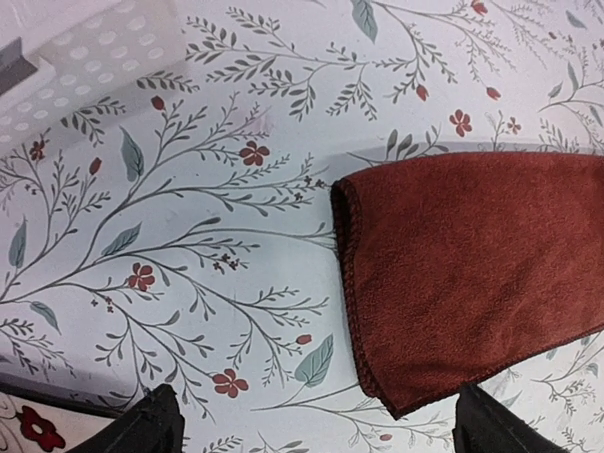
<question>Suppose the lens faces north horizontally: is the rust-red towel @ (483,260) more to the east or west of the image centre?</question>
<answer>east</answer>
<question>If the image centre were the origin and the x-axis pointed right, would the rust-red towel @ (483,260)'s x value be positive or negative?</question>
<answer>positive</answer>
